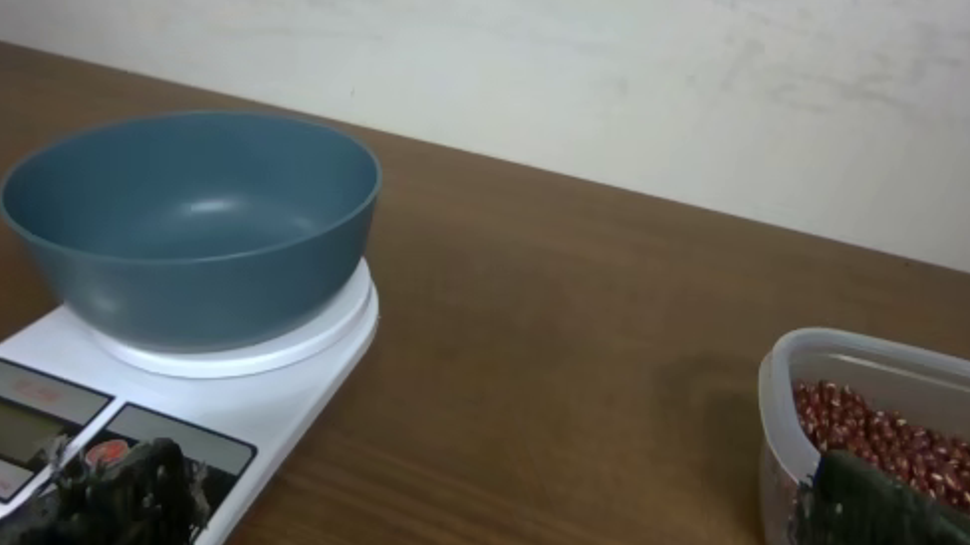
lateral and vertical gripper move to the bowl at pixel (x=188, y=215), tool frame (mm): 189 to the left / 73 down
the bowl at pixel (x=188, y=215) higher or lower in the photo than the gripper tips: higher
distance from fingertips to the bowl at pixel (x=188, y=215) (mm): 345
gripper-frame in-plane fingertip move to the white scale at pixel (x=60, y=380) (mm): 204 to the left / 109 down
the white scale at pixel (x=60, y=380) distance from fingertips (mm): 286
